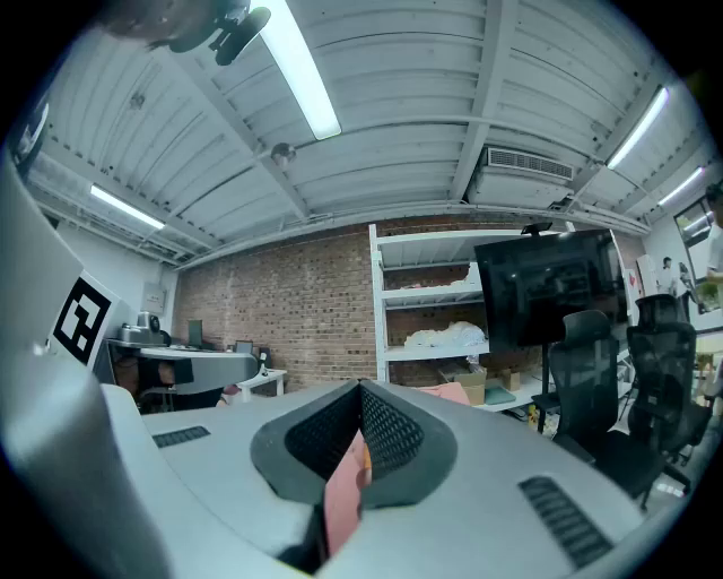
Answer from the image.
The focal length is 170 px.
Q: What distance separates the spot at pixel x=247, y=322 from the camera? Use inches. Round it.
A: That's 81 inches.
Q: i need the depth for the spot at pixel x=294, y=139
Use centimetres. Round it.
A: It's about 123 centimetres away.
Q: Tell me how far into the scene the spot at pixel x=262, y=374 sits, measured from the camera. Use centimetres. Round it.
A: The camera is 142 centimetres from the spot at pixel x=262, y=374.
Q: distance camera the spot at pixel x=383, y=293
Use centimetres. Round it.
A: The spot at pixel x=383, y=293 sits about 116 centimetres away.
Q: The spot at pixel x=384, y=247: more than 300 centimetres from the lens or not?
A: No
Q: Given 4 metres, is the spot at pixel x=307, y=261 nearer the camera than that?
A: Yes
